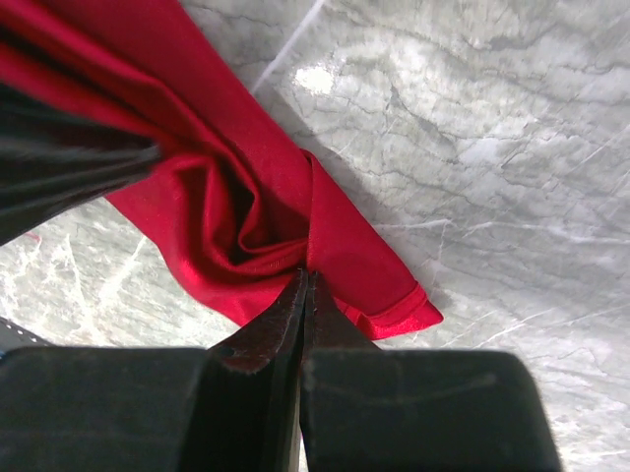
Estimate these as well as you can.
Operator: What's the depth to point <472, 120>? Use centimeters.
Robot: 12.2 cm
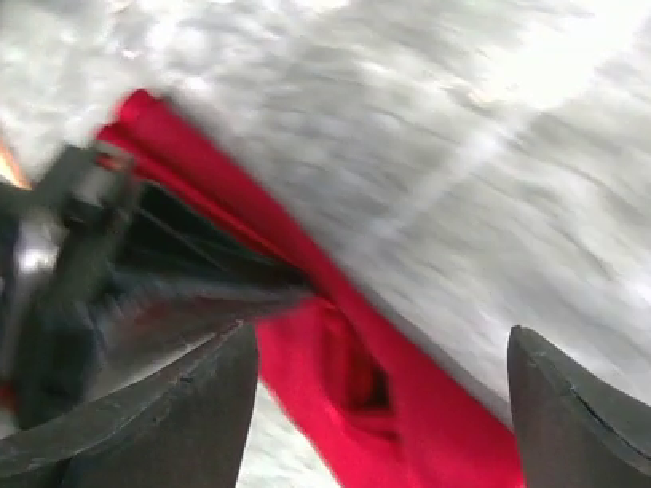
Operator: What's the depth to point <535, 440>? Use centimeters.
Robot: 11.5 cm
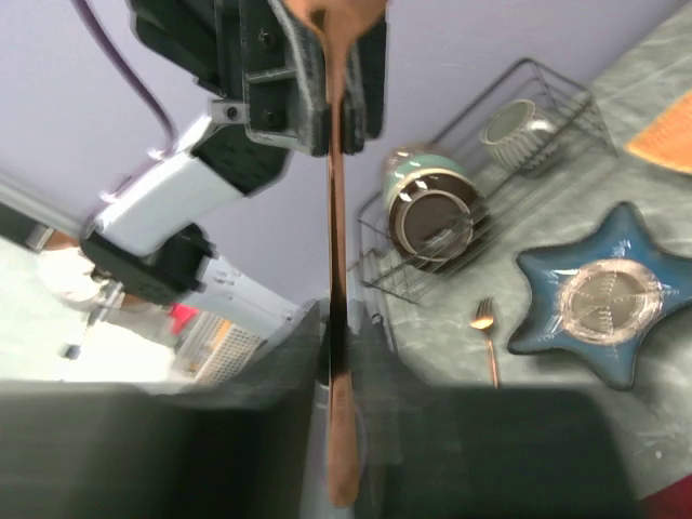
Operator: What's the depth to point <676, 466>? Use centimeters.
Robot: 36.1 cm
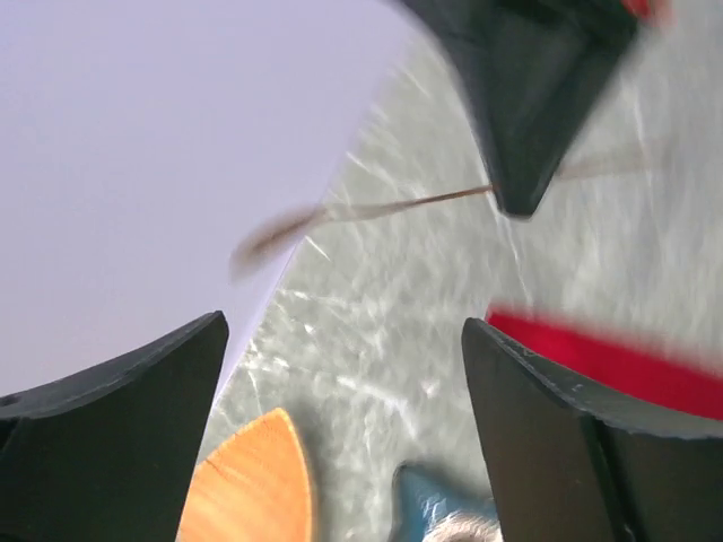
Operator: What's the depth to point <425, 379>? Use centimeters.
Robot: 50.7 cm
